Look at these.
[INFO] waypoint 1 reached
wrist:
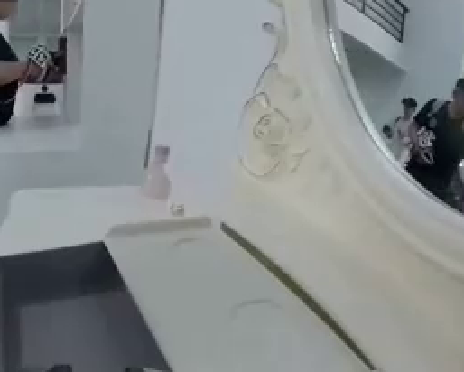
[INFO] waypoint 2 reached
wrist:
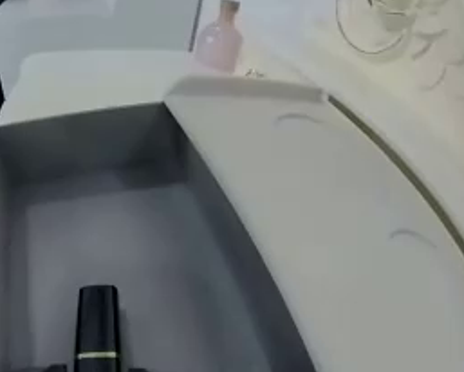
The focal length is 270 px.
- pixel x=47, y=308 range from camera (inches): 4
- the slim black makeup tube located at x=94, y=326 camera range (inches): 4
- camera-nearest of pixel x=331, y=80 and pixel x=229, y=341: pixel x=229, y=341
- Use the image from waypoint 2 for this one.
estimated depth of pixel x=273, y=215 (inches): 5
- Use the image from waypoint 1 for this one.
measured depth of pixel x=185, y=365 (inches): 6
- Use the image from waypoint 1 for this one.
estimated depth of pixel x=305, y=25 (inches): 15
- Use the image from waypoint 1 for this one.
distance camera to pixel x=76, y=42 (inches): 46
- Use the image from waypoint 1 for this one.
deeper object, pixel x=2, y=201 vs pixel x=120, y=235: pixel x=2, y=201
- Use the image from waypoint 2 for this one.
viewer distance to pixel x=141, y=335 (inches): 5
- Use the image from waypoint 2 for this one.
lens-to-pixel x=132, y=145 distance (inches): 7
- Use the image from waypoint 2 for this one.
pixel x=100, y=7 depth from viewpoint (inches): 28
